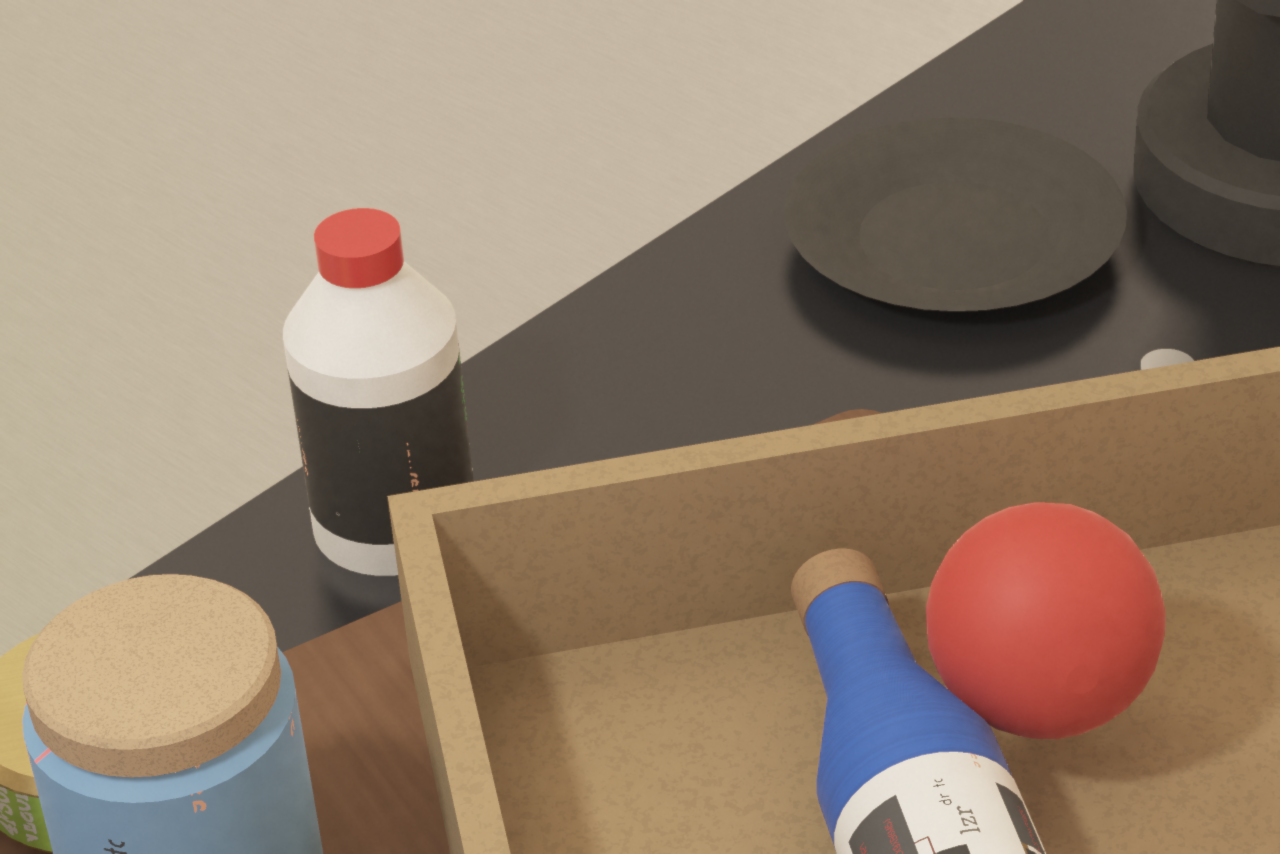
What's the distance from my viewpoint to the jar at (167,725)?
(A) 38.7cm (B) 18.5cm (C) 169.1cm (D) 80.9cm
(D) 80.9cm
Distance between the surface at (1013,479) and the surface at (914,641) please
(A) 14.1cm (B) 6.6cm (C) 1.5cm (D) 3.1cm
(B) 6.6cm
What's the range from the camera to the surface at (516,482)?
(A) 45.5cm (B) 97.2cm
(B) 97.2cm
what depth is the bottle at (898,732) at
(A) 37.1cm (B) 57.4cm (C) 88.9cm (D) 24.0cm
(C) 88.9cm
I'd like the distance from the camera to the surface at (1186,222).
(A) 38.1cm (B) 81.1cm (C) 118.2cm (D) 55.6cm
(C) 118.2cm
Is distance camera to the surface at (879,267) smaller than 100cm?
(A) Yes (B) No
(B) No
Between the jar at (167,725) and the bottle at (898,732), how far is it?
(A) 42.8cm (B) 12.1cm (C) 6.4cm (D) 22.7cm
(D) 22.7cm
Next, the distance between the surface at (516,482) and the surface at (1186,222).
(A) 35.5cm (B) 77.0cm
(A) 35.5cm
